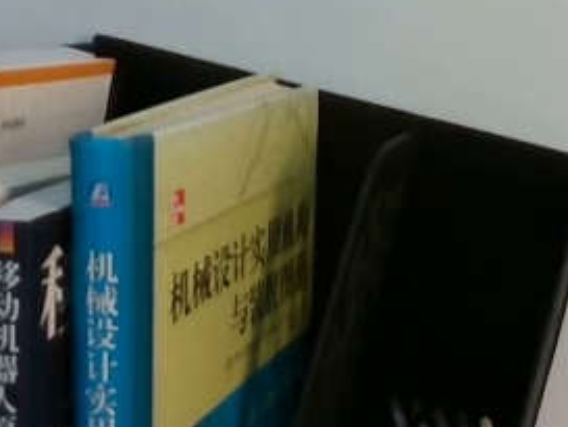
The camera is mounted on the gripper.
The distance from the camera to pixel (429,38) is 59 centimeters.
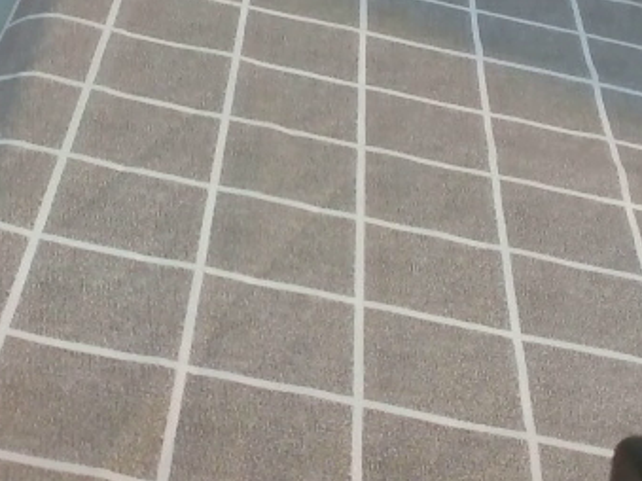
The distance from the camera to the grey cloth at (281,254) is 36 centimeters.
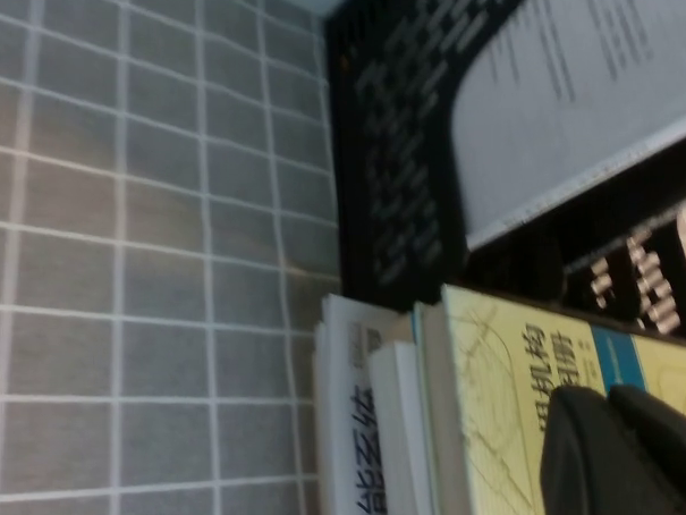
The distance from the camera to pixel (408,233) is 40 centimeters.
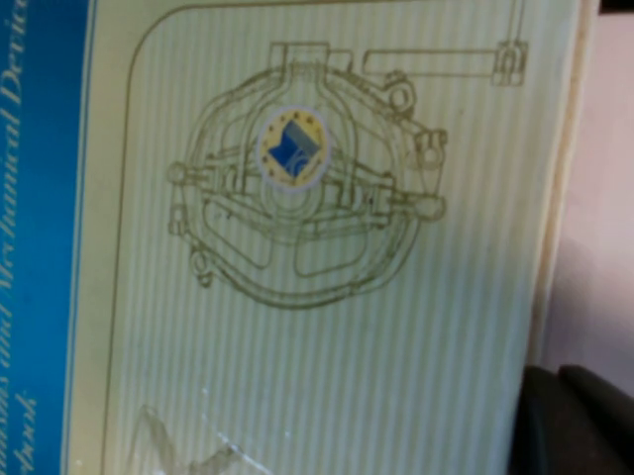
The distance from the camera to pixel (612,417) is 9 centimeters.
